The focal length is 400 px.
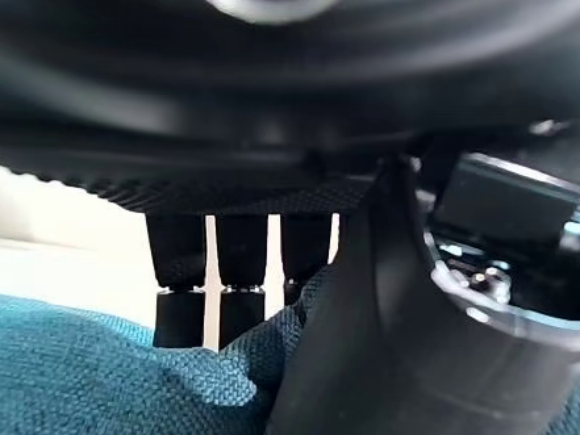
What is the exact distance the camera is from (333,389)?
0.064 meters

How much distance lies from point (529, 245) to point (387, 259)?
0.024 meters

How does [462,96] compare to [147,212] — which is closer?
[462,96]

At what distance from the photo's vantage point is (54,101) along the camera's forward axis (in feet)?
0.180

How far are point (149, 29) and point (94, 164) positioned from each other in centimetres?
2.5

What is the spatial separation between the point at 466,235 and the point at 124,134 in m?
0.054

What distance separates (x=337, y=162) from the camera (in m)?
0.064

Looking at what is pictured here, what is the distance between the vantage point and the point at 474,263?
0.064 m

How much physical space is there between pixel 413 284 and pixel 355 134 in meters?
0.023

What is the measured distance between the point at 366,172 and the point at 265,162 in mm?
17

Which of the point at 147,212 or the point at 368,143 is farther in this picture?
the point at 147,212

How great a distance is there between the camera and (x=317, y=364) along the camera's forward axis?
0.068m

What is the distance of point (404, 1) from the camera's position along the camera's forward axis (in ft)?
0.156

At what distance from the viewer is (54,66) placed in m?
0.051

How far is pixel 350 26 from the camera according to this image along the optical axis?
4.9cm

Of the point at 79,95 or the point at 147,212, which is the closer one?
the point at 79,95

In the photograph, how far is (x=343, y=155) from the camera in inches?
2.46

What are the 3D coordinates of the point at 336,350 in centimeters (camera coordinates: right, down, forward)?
(0.8, 2.2, 6.4)

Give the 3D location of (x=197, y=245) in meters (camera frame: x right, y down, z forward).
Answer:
(-0.031, 0.009, 0.132)

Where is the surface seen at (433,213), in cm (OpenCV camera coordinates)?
(2.2, 0.0, 6.2)

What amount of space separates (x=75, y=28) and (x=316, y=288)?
70 millimetres
